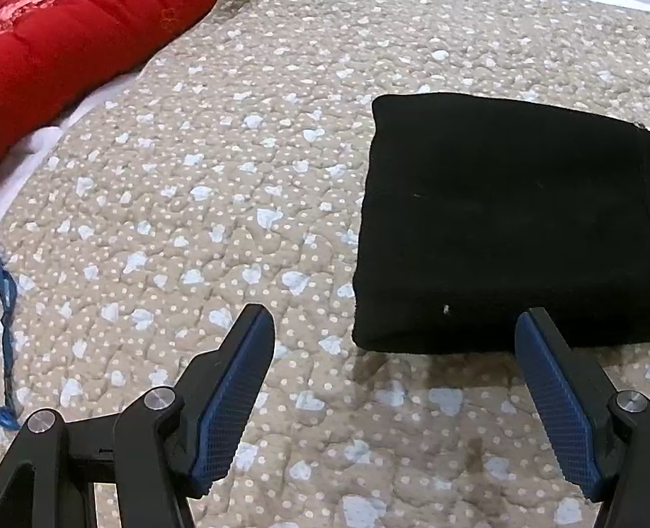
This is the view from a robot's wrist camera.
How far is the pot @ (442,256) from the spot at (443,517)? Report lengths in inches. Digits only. Pot not visible
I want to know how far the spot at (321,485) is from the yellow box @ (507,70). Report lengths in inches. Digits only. Not in frame
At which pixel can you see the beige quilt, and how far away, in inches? (229,186), 11.4 inches
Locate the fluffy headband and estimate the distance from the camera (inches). No fluffy headband in this image
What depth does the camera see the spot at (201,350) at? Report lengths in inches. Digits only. 8.7
